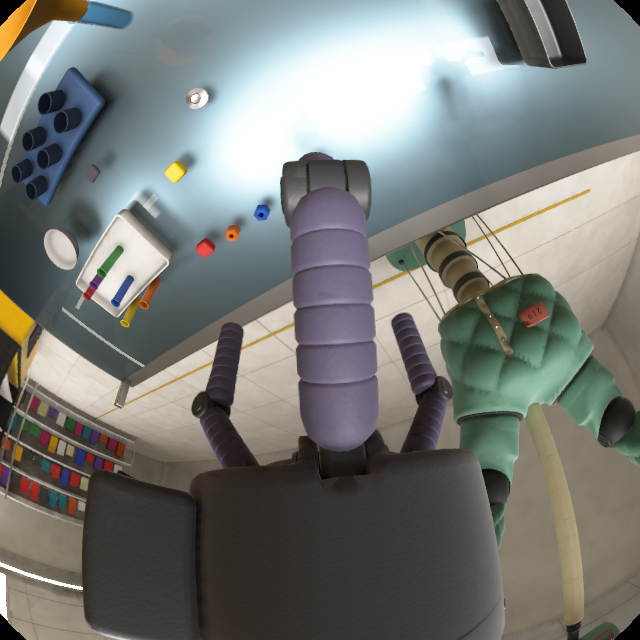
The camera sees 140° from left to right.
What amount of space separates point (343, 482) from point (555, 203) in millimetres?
2015

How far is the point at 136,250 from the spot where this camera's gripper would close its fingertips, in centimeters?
38.6

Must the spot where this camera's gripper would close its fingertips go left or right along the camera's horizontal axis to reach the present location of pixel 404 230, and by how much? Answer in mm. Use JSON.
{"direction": "right", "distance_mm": 140}

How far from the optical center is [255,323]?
5.709ft

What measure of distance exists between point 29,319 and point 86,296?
5.998 ft

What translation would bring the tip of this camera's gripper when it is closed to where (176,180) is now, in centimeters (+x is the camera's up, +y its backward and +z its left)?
(16.3, -14.0, 18.4)

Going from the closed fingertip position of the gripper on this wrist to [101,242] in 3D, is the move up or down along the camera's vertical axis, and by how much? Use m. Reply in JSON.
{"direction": "up", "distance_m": 0.113}

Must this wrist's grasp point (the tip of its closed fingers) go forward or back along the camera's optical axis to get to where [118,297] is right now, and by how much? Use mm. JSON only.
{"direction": "forward", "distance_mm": 216}

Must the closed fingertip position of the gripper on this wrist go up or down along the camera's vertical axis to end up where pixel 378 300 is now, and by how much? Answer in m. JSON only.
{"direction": "up", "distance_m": 0.108}

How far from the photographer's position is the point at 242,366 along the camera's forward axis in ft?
6.951

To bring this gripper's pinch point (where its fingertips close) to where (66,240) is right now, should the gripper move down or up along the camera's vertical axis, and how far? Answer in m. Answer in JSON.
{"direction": "up", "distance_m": 0.125}

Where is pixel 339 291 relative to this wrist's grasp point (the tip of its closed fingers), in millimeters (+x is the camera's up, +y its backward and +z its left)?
(-14, 91, -5)

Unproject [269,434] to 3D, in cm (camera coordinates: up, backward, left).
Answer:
(-164.8, -347.9, 72.7)

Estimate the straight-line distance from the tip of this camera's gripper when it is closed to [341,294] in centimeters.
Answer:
9.2

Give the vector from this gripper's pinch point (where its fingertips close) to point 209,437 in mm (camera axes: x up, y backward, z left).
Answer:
(-68, 33, 45)

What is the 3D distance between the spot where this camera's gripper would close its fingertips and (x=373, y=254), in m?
0.329

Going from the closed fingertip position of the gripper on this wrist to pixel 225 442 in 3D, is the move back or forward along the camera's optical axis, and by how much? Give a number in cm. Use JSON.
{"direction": "back", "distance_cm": 3.8}

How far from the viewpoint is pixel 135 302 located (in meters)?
0.415

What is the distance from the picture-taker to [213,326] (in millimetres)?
536

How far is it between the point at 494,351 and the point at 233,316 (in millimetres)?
542
